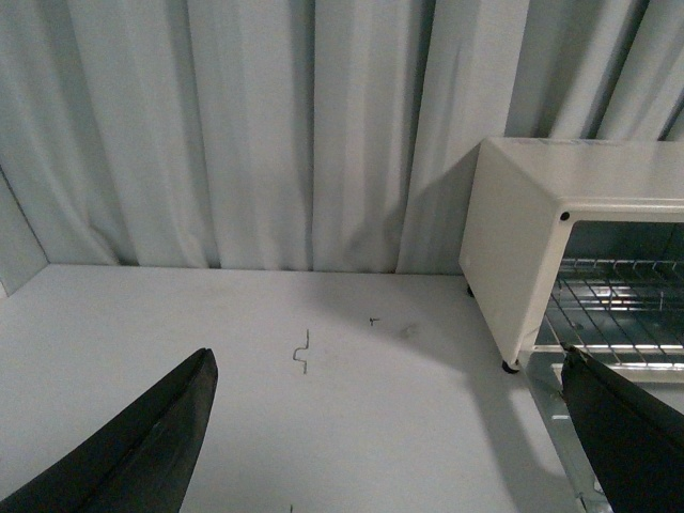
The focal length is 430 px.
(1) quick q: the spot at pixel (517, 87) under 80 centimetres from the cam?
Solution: yes
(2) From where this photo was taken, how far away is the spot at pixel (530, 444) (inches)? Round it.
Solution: 15
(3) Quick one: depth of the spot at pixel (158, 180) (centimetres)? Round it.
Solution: 51
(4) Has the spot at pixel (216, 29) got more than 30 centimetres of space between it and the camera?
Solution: yes
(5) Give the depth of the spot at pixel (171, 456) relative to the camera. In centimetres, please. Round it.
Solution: 8
